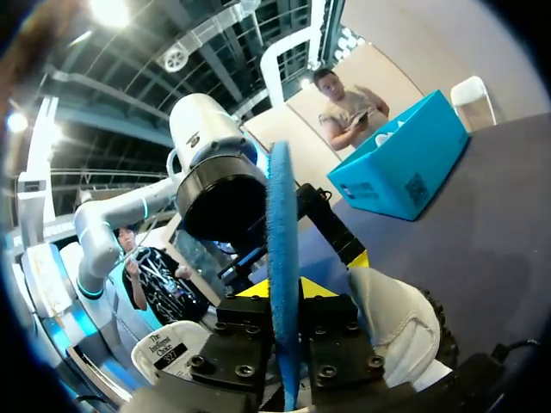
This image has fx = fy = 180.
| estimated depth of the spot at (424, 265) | 7 inches |
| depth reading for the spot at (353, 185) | 17 inches |
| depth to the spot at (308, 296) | 3 inches |
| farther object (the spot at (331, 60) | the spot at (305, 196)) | the spot at (331, 60) |
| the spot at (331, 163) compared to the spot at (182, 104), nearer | the spot at (182, 104) |
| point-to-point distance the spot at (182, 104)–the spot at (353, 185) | 16 inches |
